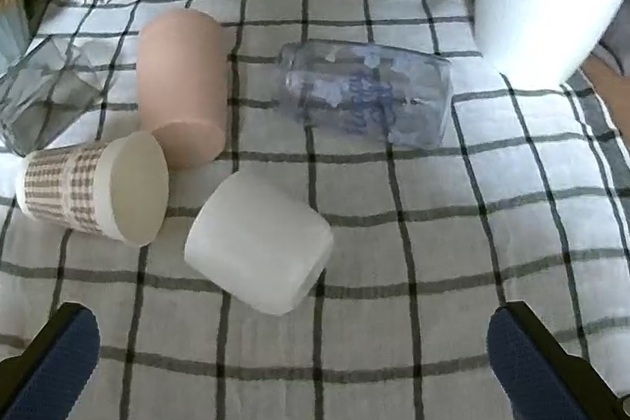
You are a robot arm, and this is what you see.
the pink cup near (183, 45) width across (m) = 0.066
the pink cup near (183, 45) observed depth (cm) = 33.2
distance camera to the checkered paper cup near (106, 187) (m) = 0.258
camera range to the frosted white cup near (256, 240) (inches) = 9.6
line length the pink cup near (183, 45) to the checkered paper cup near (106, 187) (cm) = 12.8
